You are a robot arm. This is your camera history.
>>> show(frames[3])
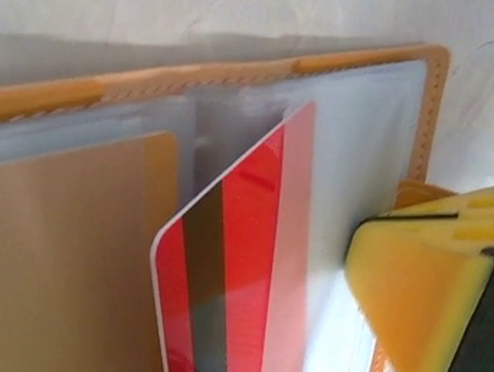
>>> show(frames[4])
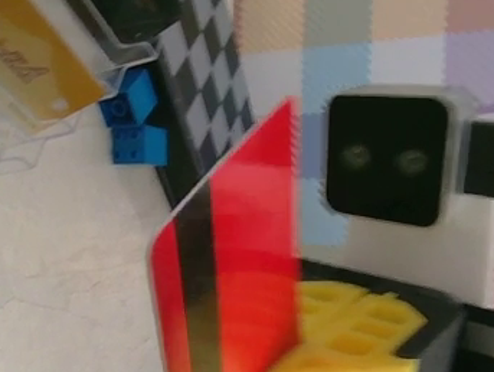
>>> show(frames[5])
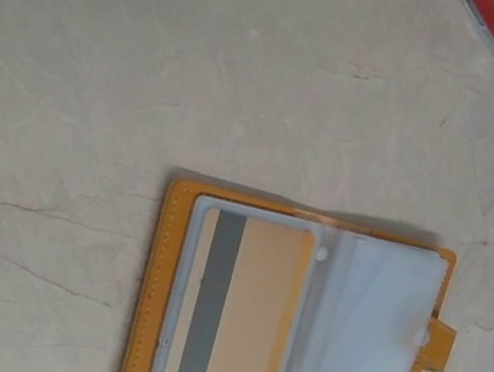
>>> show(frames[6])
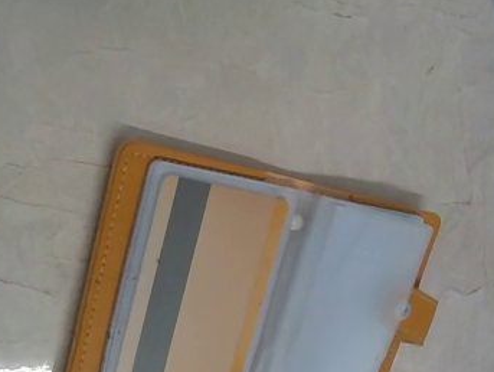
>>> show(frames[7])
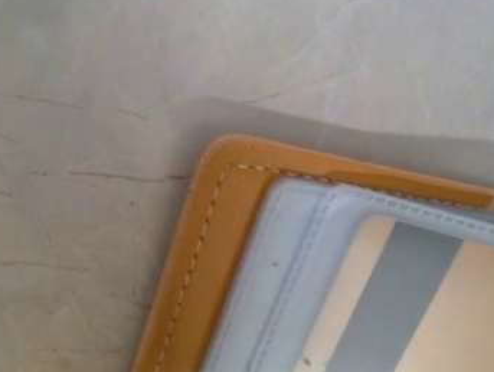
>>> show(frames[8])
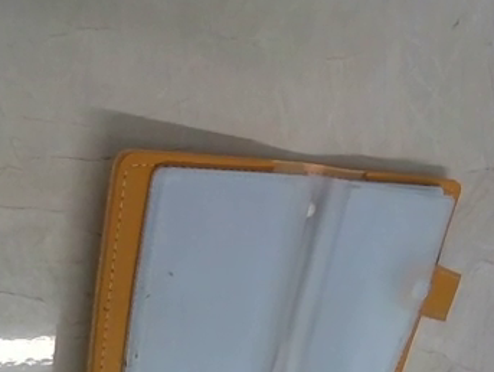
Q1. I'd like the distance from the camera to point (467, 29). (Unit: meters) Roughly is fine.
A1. 0.23 meters

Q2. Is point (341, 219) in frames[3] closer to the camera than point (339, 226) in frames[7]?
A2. no

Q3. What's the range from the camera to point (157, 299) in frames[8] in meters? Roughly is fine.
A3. 0.17 meters

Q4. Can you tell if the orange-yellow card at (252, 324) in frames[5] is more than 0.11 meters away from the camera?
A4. yes

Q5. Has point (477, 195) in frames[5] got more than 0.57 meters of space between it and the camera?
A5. no

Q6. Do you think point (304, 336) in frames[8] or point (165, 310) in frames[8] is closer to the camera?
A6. point (165, 310) in frames[8]

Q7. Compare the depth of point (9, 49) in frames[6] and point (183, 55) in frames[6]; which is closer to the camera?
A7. point (9, 49) in frames[6]

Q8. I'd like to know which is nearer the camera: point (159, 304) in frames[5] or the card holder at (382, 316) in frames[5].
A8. point (159, 304) in frames[5]

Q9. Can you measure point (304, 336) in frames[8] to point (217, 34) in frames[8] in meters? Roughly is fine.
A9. 0.11 meters

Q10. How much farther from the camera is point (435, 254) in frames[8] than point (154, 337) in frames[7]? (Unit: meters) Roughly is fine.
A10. 0.14 meters

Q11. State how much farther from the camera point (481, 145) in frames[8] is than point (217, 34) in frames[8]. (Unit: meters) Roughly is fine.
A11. 0.09 meters

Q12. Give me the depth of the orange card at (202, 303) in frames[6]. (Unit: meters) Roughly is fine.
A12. 0.19 meters

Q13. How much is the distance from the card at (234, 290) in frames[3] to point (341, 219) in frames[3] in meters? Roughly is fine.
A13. 0.04 meters

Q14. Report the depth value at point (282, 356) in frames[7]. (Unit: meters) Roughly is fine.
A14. 0.10 meters

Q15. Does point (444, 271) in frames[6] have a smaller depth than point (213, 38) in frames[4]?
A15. yes

